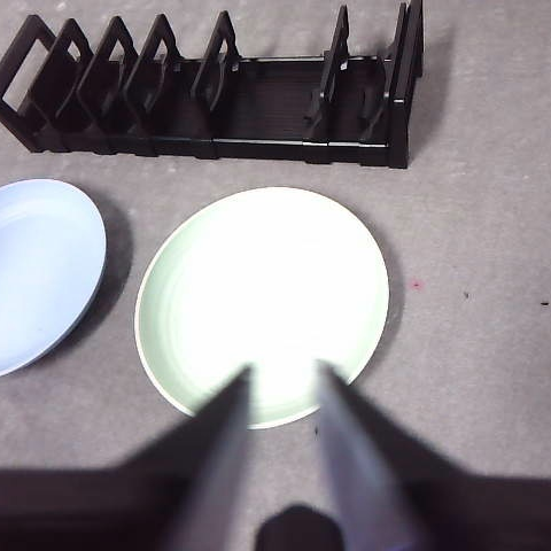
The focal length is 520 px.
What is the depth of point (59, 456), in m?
0.398
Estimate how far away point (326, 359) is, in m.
0.387
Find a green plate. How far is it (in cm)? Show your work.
Position in the image: (260, 287)
Endpoints: (142, 279), (381, 331)
Span in pixels = sqrt((381 - 142)^2 + (331 - 279)^2) = 245 px
Real span ≈ 20.0 cm
Distance = focal length * real span / span in pixels = 520 * 20.0 / 245 = 42.4 cm
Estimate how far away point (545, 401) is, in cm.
34.3
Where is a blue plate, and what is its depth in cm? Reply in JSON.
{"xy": [9, 282], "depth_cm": 48.1}
